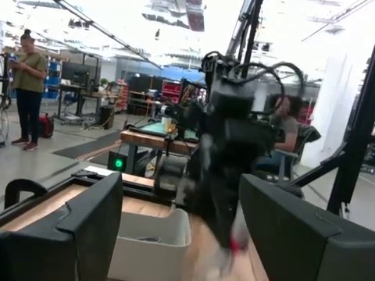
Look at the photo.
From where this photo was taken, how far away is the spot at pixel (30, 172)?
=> 273.7 cm
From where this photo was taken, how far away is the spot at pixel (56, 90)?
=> 516.8 cm
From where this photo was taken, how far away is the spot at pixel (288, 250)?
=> 7.5 cm
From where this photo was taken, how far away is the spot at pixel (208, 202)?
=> 30.9 cm
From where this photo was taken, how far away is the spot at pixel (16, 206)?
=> 52.9 cm
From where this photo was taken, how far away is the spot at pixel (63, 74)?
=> 507.2 cm
